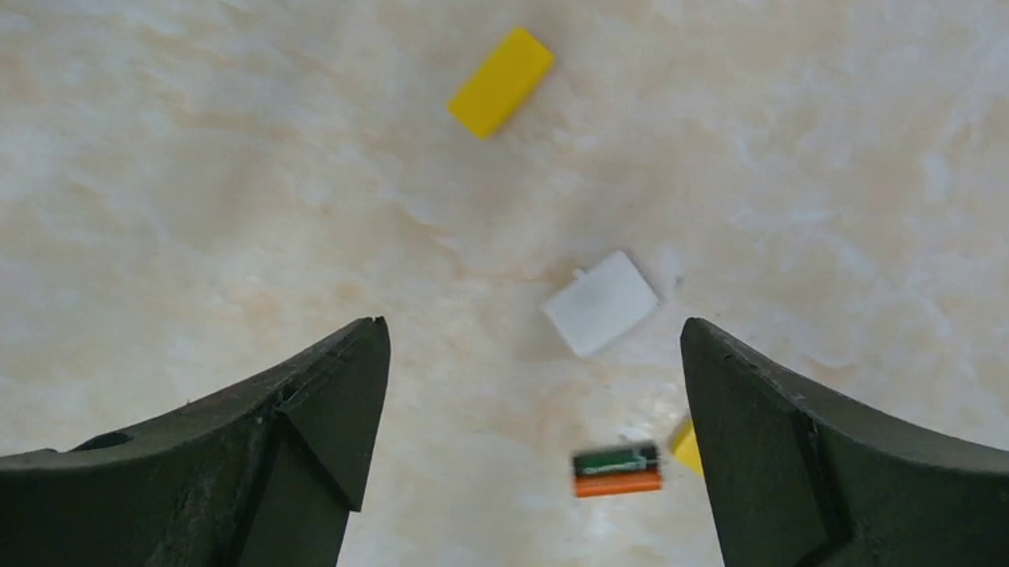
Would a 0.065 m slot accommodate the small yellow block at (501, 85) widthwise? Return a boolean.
true
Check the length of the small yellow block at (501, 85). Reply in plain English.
Probably 0.053 m.
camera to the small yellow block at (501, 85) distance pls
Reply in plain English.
About 0.276 m from the camera.
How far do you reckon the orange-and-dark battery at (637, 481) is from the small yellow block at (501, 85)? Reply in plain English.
I'd say 0.202 m.
